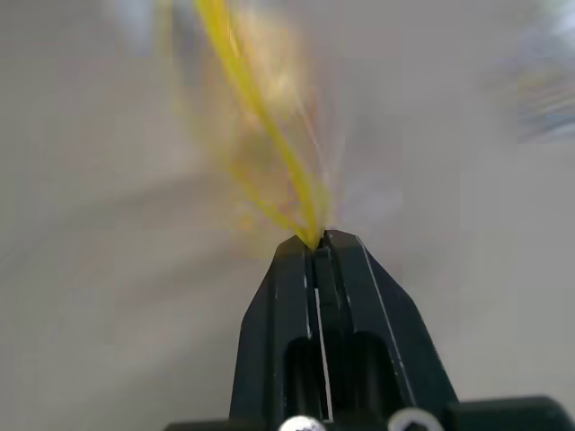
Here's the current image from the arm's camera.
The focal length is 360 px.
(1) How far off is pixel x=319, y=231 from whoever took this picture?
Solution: 9.7 cm
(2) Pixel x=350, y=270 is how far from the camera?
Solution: 7.4 cm
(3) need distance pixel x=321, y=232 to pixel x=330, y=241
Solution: 1.1 cm
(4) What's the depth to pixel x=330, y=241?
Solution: 8.6 cm
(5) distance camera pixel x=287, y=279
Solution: 7.4 cm
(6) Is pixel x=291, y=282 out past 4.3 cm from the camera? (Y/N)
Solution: Y
